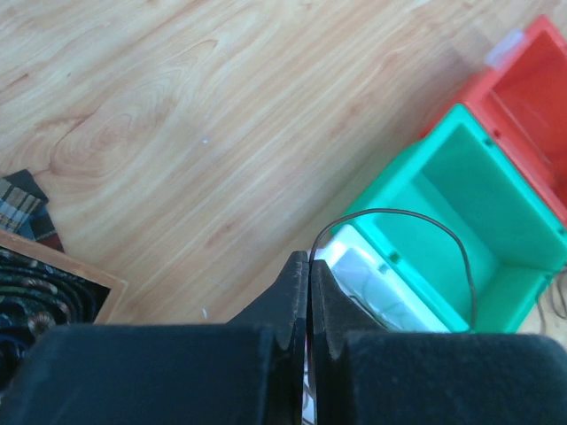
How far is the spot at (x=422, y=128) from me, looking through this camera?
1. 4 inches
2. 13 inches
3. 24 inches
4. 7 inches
2.
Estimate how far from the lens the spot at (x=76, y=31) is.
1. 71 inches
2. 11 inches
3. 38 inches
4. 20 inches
2.
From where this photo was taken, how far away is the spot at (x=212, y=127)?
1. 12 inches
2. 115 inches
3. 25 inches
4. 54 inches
1.
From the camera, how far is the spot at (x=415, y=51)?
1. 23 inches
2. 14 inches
2.
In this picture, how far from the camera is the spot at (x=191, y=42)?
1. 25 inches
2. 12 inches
2.
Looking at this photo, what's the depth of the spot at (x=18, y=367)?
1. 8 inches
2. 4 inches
1.
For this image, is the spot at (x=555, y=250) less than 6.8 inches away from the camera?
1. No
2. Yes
1.
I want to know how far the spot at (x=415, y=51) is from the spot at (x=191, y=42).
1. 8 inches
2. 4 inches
1.
